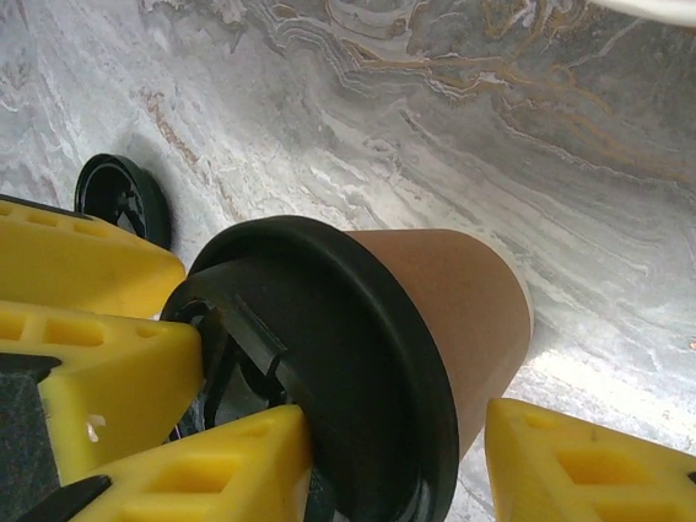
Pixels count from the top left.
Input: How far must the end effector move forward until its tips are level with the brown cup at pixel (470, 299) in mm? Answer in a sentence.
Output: Along the tool axis, the brown cup at pixel (470, 299) sits beyond the tool tip by 41mm.
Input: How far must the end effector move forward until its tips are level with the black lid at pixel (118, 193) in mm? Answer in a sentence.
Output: Projected onto the approach axis, the distance from the fingertips to the black lid at pixel (118, 193) comes to 236mm.
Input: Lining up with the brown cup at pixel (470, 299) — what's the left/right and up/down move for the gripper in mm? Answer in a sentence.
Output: The alignment correction needed for the brown cup at pixel (470, 299) in the gripper's frame is 20mm right and 3mm up.
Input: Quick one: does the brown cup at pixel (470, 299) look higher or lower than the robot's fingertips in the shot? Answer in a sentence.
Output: The brown cup at pixel (470, 299) is higher in the shot.
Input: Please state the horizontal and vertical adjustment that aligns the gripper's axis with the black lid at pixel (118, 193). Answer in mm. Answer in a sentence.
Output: In the end effector's frame, pointing the fingers straight at the black lid at pixel (118, 193) calls for a shift of 186mm left and 34mm down.
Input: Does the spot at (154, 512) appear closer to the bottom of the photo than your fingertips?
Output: Yes.
